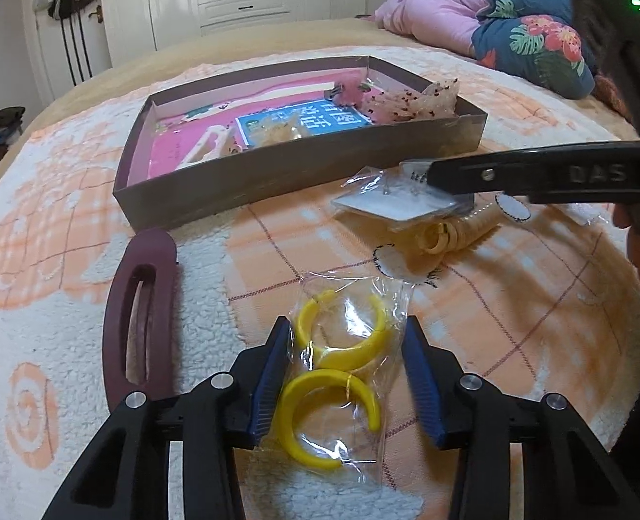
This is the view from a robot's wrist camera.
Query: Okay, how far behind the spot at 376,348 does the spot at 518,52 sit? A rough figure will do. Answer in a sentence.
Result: The extra depth of the spot at 518,52 over the spot at 376,348 is 0.37 m.
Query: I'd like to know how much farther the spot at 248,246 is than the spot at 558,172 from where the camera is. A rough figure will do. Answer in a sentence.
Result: How much farther the spot at 248,246 is than the spot at 558,172 from the camera: 0.09 m.
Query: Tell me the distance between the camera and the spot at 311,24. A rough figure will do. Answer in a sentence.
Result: From where the picture was taken, the spot at 311,24 is about 1.12 m away.
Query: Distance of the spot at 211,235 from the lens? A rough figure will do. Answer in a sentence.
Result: The spot at 211,235 lies at roughly 0.17 m from the camera.
